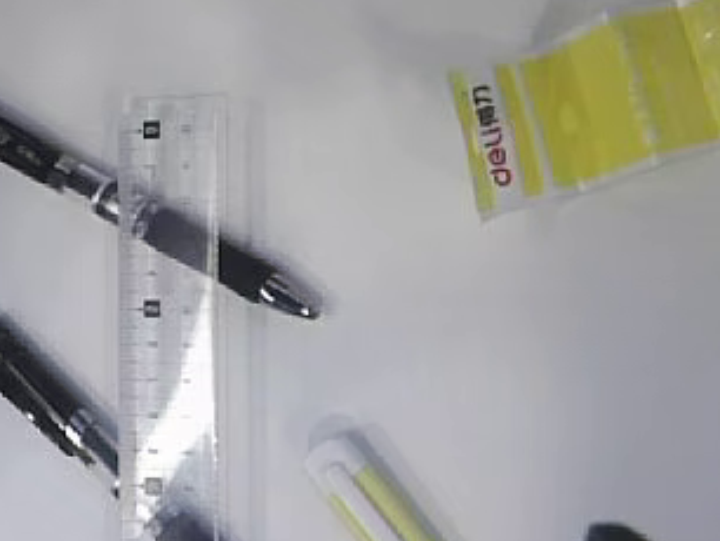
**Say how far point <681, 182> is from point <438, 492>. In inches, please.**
4.0

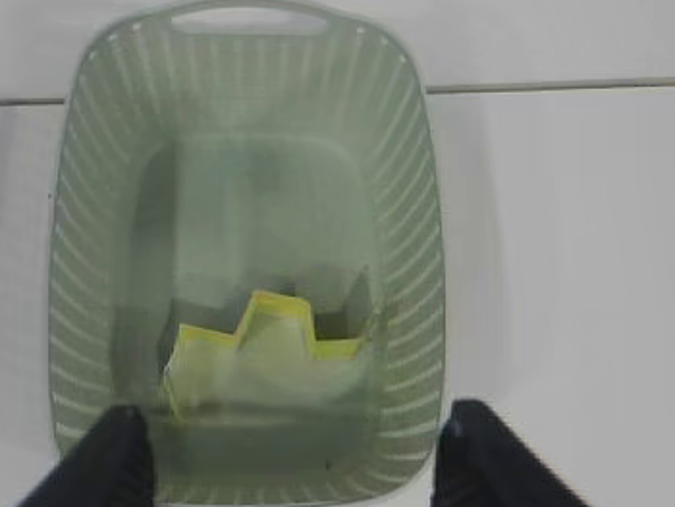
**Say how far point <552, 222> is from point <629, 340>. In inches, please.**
2.7

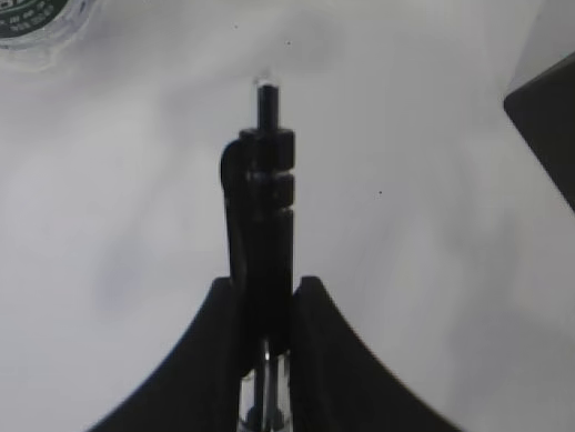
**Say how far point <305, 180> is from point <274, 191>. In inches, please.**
6.1

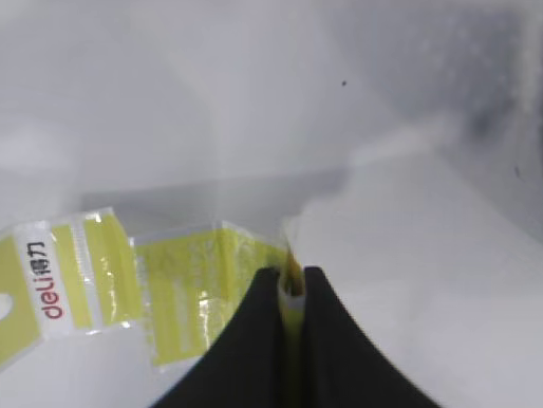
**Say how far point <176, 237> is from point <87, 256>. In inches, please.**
1.2

